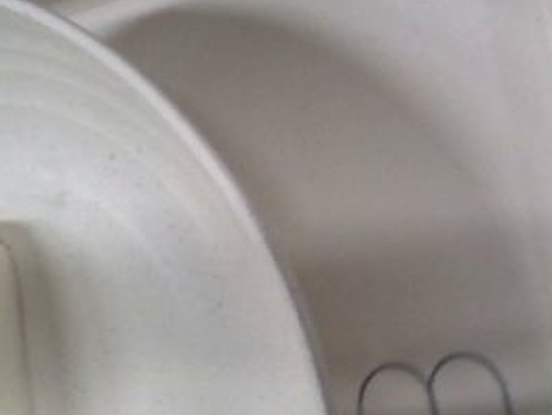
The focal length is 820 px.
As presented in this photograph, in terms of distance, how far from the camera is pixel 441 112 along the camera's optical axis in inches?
7.68

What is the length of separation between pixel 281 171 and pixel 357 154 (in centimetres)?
2.2

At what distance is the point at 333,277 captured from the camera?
21.5cm

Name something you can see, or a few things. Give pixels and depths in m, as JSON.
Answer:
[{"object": "tray", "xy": [491, 110], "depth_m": 0.189}, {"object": "plate", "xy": [175, 239], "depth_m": 0.169}]

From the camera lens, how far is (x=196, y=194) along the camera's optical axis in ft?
0.534

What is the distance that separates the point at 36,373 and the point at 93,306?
0.022 meters

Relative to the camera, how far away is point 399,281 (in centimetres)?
20.7

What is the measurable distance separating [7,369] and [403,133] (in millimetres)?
105

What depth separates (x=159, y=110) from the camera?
0.154 m

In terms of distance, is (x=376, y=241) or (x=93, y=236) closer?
(x=93, y=236)

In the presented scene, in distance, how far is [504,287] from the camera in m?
0.194

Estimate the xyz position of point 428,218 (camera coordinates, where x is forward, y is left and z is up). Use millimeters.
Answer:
(201, -38, -3)

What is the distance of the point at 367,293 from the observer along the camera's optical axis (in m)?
0.211

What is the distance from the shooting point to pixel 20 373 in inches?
7.29

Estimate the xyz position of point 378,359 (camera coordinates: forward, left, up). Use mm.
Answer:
(212, -27, -40)

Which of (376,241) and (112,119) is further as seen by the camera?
(376,241)

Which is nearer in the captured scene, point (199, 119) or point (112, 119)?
point (112, 119)
